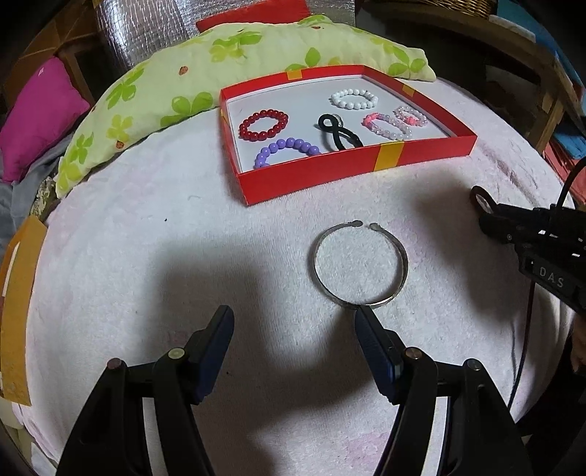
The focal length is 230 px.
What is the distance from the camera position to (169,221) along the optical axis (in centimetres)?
18.4

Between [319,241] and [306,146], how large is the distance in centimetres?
9.8

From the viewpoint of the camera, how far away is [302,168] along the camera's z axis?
0.16 m

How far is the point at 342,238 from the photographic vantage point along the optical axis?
15.2cm

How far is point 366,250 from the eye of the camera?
0.476 ft

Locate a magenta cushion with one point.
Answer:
(40, 109)

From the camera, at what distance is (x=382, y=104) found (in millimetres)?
244

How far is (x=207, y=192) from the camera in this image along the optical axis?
0.642 feet

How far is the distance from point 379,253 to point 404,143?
10.0 cm

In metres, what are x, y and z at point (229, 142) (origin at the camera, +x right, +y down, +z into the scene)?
(-0.060, -0.104, 0.190)

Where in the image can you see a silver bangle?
[404, 265]

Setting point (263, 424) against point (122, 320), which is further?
point (122, 320)

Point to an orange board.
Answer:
(19, 293)

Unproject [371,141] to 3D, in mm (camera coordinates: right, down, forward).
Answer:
(79, -111, 199)

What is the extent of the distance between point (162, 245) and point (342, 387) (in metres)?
0.17

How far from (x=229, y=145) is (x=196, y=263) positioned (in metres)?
0.11

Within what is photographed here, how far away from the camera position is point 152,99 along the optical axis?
0.26 metres

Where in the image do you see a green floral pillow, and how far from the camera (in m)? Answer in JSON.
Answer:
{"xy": [220, 73], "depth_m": 0.270}

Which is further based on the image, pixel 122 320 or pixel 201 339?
pixel 122 320

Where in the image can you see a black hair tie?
(336,131)

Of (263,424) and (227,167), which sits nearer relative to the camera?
(263,424)

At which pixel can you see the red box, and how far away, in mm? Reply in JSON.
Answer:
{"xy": [329, 172], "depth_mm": 168}

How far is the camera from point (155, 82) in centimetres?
25.0
